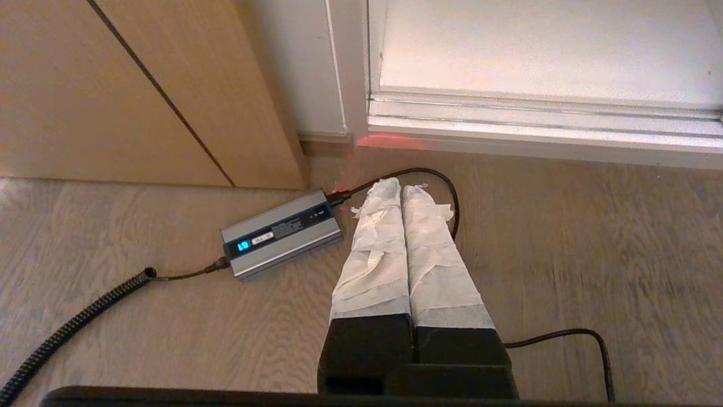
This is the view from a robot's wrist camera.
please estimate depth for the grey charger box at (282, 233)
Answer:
Close to 742 mm.
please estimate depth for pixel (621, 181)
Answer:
Close to 813 mm.
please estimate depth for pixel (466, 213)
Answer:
Close to 792 mm.
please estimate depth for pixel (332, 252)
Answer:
Close to 777 mm.
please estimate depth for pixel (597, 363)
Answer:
Close to 662 mm.
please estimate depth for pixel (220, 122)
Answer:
Close to 611 mm.
